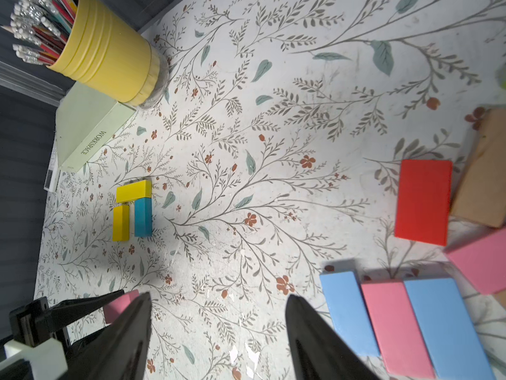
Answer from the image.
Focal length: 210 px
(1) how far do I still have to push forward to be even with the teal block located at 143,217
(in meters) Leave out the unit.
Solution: 0.235
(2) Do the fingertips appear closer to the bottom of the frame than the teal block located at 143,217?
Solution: yes
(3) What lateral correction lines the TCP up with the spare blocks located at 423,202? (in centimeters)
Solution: right by 15.5
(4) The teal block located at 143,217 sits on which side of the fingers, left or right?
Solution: left
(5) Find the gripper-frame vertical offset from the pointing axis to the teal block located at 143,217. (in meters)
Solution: down by 0.116
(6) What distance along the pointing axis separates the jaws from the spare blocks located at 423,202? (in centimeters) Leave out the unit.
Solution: 8.1
